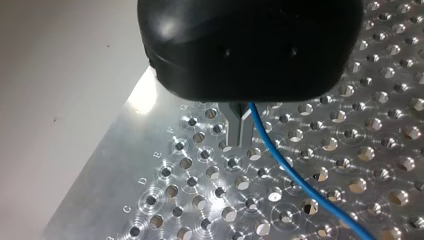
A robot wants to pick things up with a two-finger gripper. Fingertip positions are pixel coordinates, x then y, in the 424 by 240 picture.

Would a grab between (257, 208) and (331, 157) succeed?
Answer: No

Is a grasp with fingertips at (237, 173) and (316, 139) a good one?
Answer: No

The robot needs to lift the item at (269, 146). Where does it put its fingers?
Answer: [[249, 155], [287, 130]]

